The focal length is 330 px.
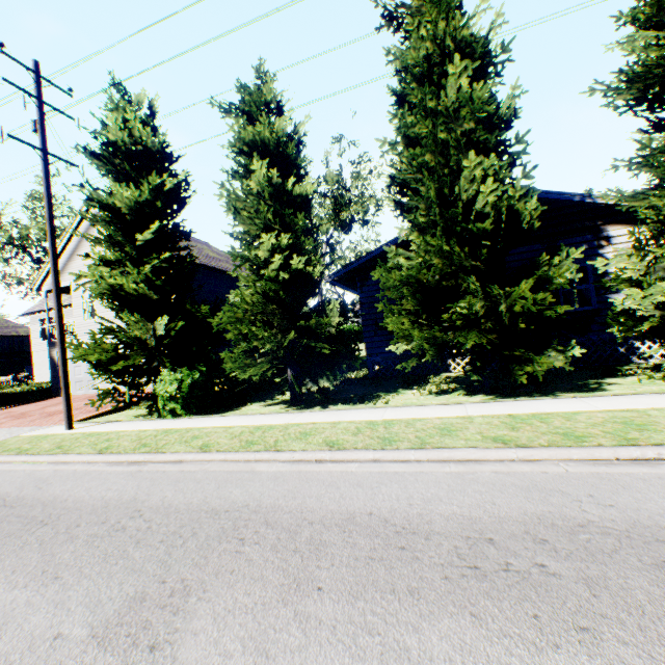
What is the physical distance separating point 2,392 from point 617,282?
104ft

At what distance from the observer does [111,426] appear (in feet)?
33.5

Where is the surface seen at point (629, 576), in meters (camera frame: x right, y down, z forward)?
(2.07, 1.70, 2.32)

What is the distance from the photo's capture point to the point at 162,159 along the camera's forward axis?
12258mm

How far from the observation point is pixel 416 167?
9.29 m

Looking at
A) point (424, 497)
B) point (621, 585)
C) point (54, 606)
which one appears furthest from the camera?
point (424, 497)

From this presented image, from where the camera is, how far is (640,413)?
5508 millimetres

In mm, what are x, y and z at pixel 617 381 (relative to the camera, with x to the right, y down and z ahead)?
(7338, 1270, 8555)

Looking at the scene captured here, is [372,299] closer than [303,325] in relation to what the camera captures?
No

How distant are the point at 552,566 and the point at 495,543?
430mm

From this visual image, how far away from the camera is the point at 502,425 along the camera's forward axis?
18.7ft

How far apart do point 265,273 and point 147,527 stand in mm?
7486

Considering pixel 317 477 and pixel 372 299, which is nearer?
pixel 317 477

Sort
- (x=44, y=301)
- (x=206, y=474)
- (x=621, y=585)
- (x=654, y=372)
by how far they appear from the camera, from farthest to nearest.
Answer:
(x=44, y=301), (x=654, y=372), (x=206, y=474), (x=621, y=585)

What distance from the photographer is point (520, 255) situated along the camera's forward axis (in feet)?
39.2

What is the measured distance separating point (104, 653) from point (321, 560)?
1.57 m

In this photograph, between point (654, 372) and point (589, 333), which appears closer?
point (654, 372)

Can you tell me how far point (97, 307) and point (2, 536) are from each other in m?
19.0

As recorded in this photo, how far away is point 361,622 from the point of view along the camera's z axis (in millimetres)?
2189

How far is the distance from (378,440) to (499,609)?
3.56 metres

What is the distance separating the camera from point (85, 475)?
6.04 meters

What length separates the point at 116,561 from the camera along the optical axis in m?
3.21

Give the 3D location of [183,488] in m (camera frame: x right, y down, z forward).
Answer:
(-2.18, 2.29, 4.86)
